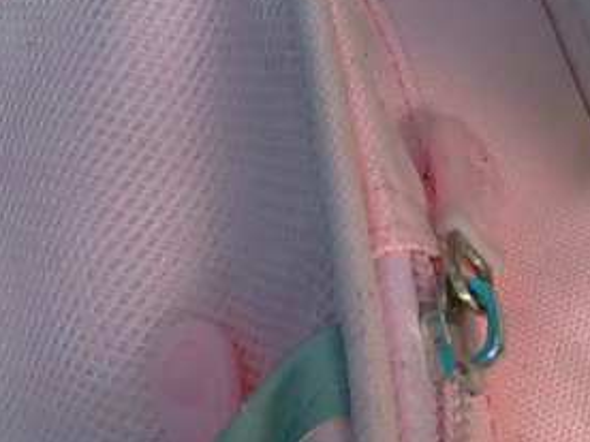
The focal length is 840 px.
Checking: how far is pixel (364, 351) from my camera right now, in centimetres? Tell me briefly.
The distance from the camera to pixel (364, 351) is 8.3 cm.
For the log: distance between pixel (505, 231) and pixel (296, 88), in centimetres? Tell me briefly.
Measured point to point, pixel (505, 231) and pixel (296, 88) are 3.5 cm apart.
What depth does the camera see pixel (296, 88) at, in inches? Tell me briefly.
The z-distance from the camera to pixel (296, 88) is 3.9 in.
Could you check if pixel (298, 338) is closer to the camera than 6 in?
Yes
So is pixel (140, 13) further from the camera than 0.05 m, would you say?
Yes
